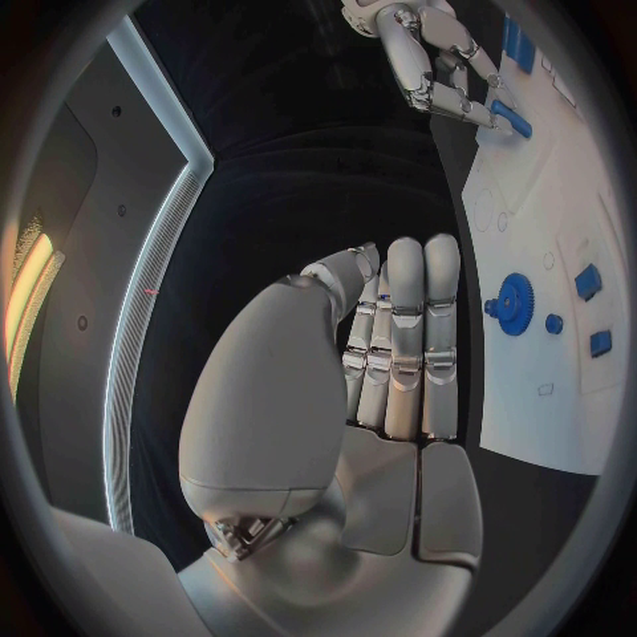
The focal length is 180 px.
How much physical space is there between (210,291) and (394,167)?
102.5cm

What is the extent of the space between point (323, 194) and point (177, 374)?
1.043 metres

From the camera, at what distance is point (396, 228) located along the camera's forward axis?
599 mm

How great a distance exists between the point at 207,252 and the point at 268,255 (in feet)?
1.619

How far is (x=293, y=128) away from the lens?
102.4 cm

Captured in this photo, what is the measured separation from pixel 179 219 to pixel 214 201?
41.3 centimetres

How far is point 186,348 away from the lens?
30.74 inches

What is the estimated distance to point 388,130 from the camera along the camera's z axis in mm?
777

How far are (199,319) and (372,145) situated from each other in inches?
45.63

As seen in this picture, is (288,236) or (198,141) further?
(198,141)

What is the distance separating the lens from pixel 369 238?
2.037 ft

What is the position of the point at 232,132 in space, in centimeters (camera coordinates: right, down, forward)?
(-77.2, -131.9, 114.3)

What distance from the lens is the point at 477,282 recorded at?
0.802ft

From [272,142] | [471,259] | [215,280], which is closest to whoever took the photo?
[471,259]

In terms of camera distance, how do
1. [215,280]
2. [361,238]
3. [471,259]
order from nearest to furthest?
[471,259] < [361,238] < [215,280]

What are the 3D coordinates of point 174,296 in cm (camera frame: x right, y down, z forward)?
(-95.1, -11.6, 93.9)

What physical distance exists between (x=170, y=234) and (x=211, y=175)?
58.5 cm

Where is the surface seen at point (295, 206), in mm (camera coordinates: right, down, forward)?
(-118, -421, 772)

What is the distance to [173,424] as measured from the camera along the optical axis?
0.701m

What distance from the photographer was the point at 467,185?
250mm

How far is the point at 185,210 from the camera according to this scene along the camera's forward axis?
3.918 ft

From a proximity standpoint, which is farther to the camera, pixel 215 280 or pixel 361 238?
pixel 215 280
